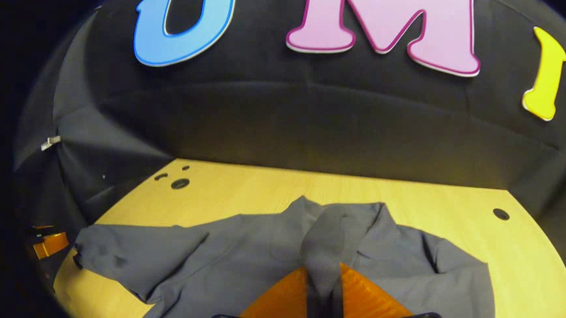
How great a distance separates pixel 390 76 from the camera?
0.30m

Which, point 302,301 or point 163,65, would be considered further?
point 163,65

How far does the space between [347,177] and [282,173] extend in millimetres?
165

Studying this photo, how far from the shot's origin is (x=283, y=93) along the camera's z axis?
381 millimetres

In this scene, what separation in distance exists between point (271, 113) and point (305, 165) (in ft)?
0.56

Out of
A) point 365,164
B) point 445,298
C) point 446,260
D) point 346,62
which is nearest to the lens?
point 445,298

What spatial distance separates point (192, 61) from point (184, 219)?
0.36 metres

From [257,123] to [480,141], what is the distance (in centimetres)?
51.7

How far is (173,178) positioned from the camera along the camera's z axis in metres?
0.53

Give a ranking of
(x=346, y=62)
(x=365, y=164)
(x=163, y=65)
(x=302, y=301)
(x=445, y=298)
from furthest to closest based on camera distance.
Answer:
(x=365, y=164)
(x=163, y=65)
(x=346, y=62)
(x=445, y=298)
(x=302, y=301)

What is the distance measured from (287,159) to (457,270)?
0.45 m

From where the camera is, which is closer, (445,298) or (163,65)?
(445,298)

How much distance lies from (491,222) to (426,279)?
0.970 ft

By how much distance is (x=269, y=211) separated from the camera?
1.304ft

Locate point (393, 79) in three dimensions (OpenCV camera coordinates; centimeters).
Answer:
(18.5, -16.5, 30.6)

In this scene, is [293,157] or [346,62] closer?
[346,62]

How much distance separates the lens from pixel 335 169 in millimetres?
497

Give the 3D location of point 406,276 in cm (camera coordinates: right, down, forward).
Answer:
(16.7, 18.7, 21.0)

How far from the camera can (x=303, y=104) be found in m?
0.39

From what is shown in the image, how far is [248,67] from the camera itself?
0.35m

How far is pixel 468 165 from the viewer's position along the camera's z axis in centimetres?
37.3

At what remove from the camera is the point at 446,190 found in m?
0.42

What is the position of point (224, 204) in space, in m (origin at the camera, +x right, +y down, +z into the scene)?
(-0.127, 0.105, 0.423)
